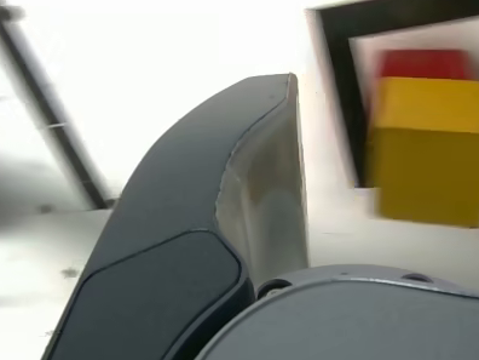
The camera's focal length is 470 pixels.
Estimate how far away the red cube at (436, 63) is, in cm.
20.9
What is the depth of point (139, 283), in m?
0.068
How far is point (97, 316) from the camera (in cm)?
6.5
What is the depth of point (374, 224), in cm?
28.2
